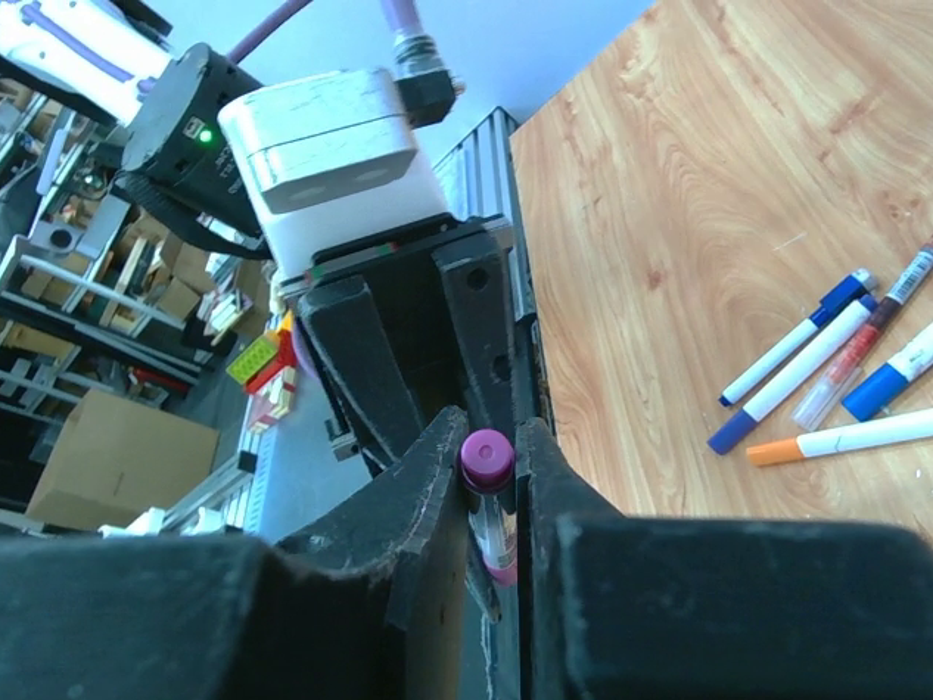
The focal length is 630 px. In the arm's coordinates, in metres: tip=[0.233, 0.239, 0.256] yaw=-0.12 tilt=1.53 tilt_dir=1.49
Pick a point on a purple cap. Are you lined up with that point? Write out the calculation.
Purple cap: pixel (488, 456)
Spot straight below the gripper: (852, 617)
Gap right in the picture: about 0.019 m (measured parallel to the ground, though from here the point appears left of the landing spot)
Gap up in the picture: about -0.021 m (measured parallel to the ground, though from here the point appears above the landing spot)
Picture right, in the arm's axes = (cos(yaw), sin(yaw)) = (cos(-0.12), sin(-0.12)) = (0.993, -0.120)
Picture up, in the arm's axes = (-sin(yaw), cos(yaw)) = (0.120, 0.993)
Move = gap right * picture right + gap up * picture up = 0.019 * (0.993, -0.120) + (-0.021) * (0.120, 0.993) = (0.016, -0.023) m
Target = tip + move = (0.233, 0.239) + (0.016, -0.023) = (0.249, 0.216) m
Length of the move = sqrt(0.016^2 + (-0.023)^2) = 0.028 m
Lined up (within 0.02 m)? 0.028 >= 0.02, so no
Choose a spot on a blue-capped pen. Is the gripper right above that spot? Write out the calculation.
Blue-capped pen: pixel (858, 283)
Spot straight below the gripper: (852, 617)
Gap right in the picture: about 0.059 m
Gap up in the picture: about 0.164 m
Picture right, in the arm's axes = (cos(yaw), sin(yaw)) = (cos(-0.12), sin(-0.12)) = (0.993, -0.120)
Picture up, in the arm's axes = (-sin(yaw), cos(yaw)) = (0.120, 0.993)
Move = gap right * picture right + gap up * picture up = 0.059 * (0.993, -0.120) + 0.164 * (0.120, 0.993) = (0.078, 0.156) m
Target = tip + move = (0.233, 0.239) + (0.078, 0.156) = (0.311, 0.395) m
Length of the move = sqrt(0.078^2 + 0.156^2) = 0.174 m
Lined up (within 0.02 m)? 0.174 >= 0.02, so no
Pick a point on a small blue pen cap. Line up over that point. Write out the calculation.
Small blue pen cap: pixel (883, 383)
Spot straight below the gripper: (852, 617)
Gap right in the picture: about 0.051 m
Gap up in the picture: about 0.101 m
Picture right, in the arm's axes = (cos(yaw), sin(yaw)) = (cos(-0.12), sin(-0.12)) = (0.993, -0.120)
Picture up, in the arm's axes = (-sin(yaw), cos(yaw)) = (0.120, 0.993)
Move = gap right * picture right + gap up * picture up = 0.051 * (0.993, -0.120) + 0.101 * (0.120, 0.993) = (0.063, 0.094) m
Target = tip + move = (0.233, 0.239) + (0.063, 0.094) = (0.296, 0.333) m
Length of the move = sqrt(0.063^2 + 0.094^2) = 0.113 m
Lined up before moving (within 0.02 m)? 0.113 >= 0.02, so no
